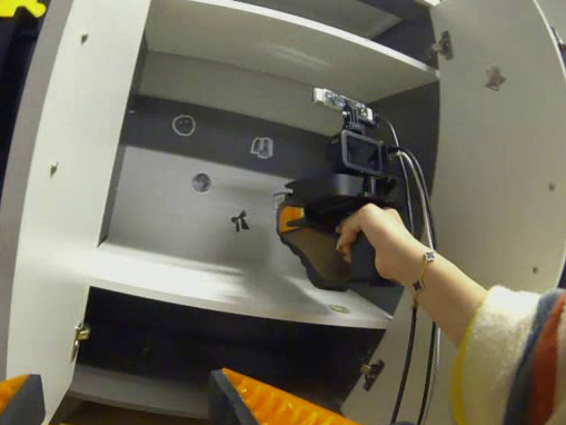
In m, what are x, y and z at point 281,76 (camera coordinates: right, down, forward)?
(0.020, -0.323, 0.720)

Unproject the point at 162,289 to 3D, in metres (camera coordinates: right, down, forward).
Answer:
(-0.150, 0.115, 0.431)

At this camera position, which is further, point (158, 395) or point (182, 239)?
point (182, 239)

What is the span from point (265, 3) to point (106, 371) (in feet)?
2.858

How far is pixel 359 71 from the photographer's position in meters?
0.627

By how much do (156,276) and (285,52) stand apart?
0.489 m

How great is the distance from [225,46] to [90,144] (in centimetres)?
43.9

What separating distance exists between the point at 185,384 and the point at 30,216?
1.532 ft

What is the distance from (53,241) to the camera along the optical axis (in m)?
0.211

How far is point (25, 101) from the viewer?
140 mm

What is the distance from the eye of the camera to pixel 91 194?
302mm

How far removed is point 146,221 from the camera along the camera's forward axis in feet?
2.160

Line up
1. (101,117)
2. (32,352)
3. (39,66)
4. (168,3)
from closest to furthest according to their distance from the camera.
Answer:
(39,66)
(32,352)
(101,117)
(168,3)

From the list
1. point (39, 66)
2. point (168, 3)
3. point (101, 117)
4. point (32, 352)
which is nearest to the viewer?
point (39, 66)

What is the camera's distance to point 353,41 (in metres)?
0.511

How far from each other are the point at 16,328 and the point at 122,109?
0.300 m

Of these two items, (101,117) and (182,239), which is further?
(182,239)

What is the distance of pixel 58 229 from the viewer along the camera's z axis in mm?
216

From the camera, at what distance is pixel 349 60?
585mm

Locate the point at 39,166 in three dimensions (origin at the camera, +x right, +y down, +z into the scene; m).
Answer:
(-0.129, -0.030, 0.158)

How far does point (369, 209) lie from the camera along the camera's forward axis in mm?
422

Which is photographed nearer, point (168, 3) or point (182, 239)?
point (168, 3)

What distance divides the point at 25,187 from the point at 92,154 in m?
0.137
